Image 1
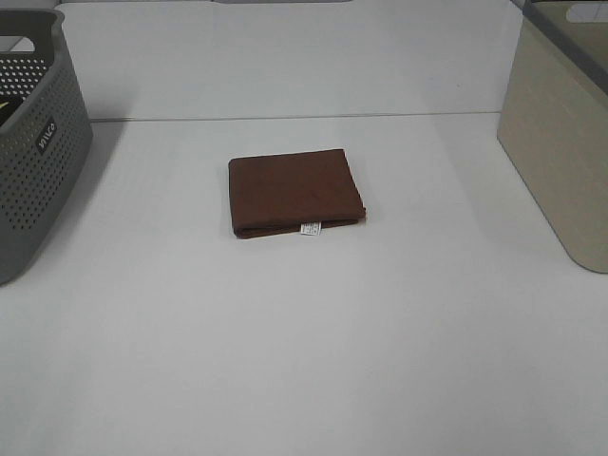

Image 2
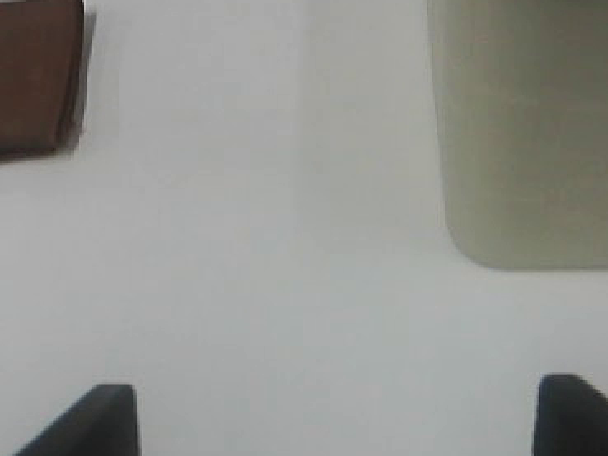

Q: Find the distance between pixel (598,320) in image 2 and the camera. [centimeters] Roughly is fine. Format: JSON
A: {"estimate_cm": 43}
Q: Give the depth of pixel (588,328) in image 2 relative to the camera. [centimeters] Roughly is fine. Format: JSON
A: {"estimate_cm": 43}
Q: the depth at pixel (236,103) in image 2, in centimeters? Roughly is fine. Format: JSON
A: {"estimate_cm": 55}
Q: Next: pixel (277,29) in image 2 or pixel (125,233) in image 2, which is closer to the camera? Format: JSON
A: {"estimate": "pixel (125,233) in image 2"}
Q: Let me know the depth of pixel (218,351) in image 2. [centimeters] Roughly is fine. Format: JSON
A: {"estimate_cm": 44}
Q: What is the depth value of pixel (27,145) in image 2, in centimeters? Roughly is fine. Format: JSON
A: {"estimate_cm": 52}
